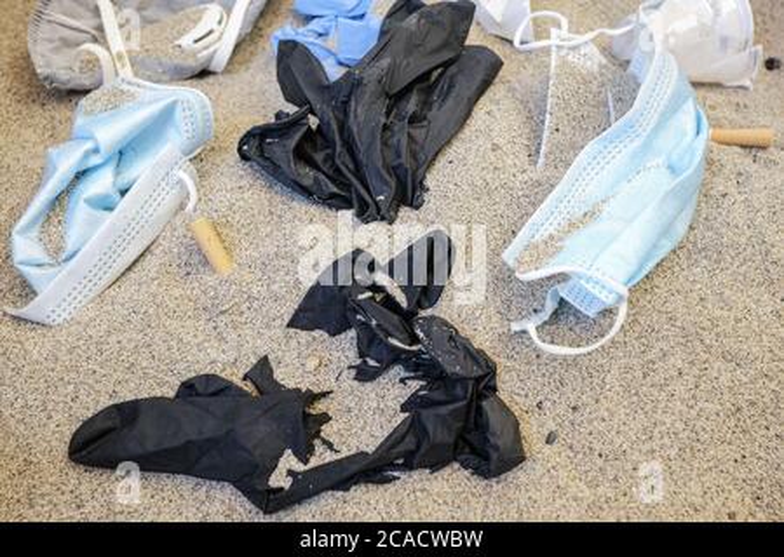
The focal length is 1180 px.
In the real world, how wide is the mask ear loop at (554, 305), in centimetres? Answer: ~5.6 centimetres
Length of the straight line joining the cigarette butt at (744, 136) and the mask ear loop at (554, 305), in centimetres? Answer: ~16.2 centimetres
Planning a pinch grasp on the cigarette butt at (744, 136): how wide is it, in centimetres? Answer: ~0.9 centimetres
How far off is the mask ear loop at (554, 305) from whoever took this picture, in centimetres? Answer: ~56.4 centimetres
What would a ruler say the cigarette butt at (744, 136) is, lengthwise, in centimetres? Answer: ~3.3 centimetres
